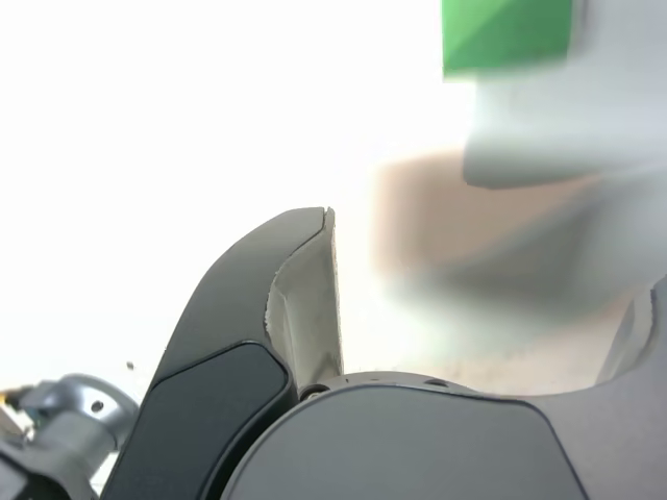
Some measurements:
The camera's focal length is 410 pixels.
**What depth does the camera see the surface at <235, 369> at? I need it in millimetres.**
70

**Find the depth of the surface at <144, 158>. I need it in millimetres.**
240

**Depth of the surface at <599, 300> from the viewer? I need it in millimetres.**
216

**What is the depth value of the surface at <369, 441>? I need it in millimetres.**
55

